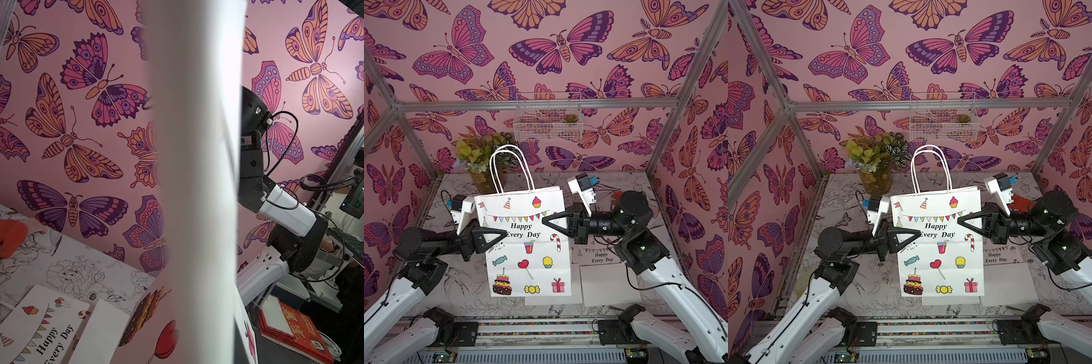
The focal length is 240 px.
camera to point [75, 323] distance pls
Report lengths in cm. Answer: 53.9 cm from the camera.
Is distance camera to point [117, 202] smaller than 36 cm? Answer: no
What depth would a depth sensor at the camera report for point [138, 267]? Report lengths in cm. Answer: 82.2 cm or so.
For the log: distance between point [75, 323] and point [65, 259]? Report lengths in cm. Answer: It comes to 19.1 cm.
